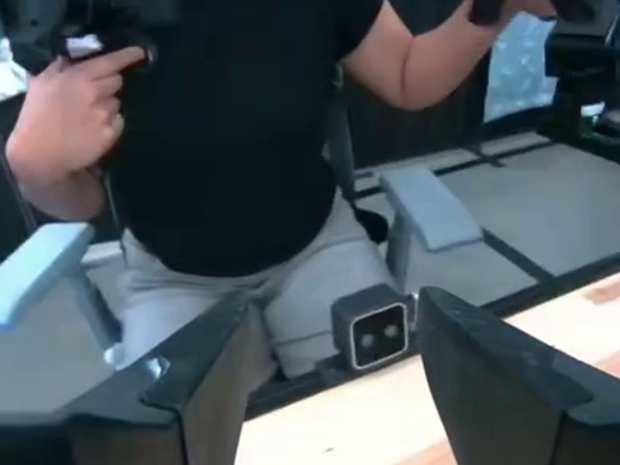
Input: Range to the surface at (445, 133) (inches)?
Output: 94.7
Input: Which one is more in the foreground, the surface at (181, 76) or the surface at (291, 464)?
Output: surface at (291, 464)
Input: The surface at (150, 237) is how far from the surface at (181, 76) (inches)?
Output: 8.7
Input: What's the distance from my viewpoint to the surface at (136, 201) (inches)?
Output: 23.0
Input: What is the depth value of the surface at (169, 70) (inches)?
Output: 19.2
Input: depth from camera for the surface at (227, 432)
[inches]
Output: 3.1
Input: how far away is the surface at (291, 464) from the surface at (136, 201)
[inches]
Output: 15.4
